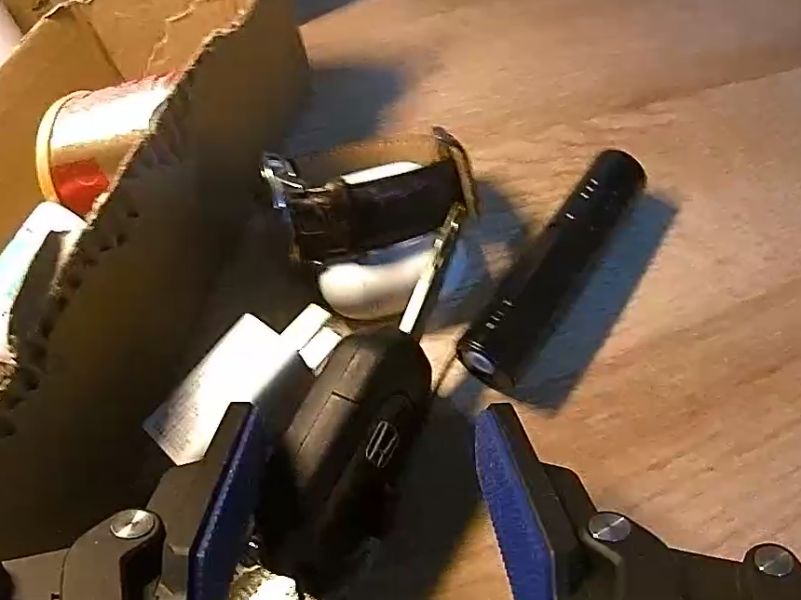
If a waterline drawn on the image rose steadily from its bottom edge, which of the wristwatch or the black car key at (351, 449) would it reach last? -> the wristwatch
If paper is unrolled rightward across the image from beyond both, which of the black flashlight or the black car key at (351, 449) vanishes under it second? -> the black flashlight
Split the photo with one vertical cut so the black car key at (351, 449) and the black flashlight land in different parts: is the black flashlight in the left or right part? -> right
